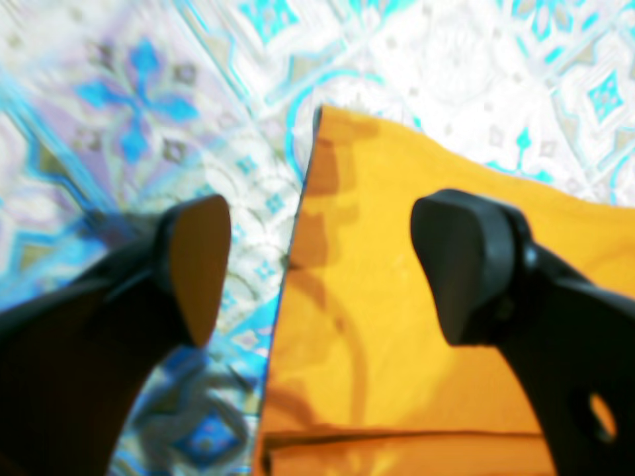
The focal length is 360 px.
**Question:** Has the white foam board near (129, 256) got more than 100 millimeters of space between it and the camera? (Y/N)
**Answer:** Not in the image

